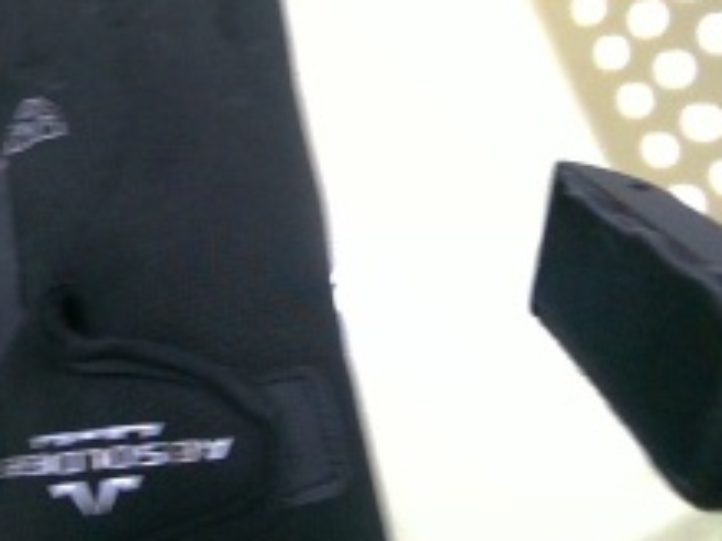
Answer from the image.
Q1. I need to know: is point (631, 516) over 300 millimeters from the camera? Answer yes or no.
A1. No.

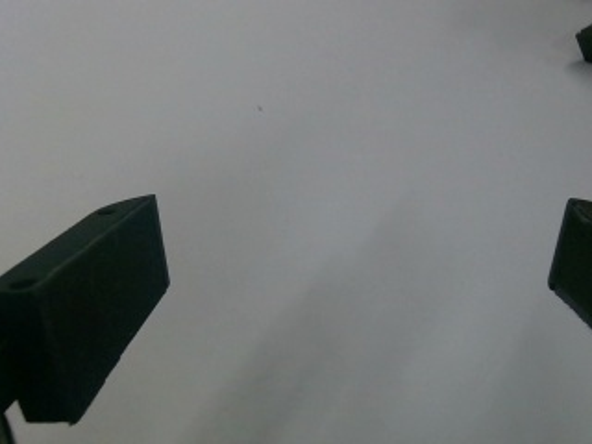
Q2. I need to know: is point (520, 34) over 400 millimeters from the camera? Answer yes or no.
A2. No.

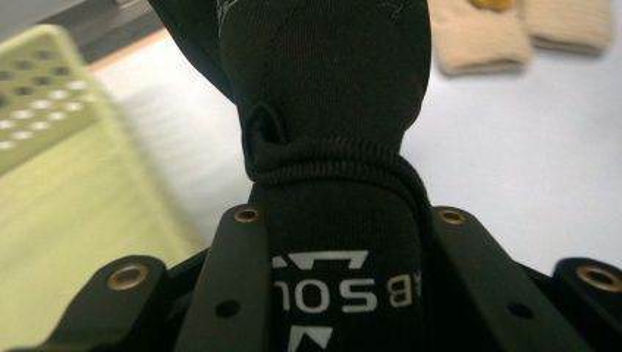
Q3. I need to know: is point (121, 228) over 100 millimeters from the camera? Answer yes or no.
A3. Yes.

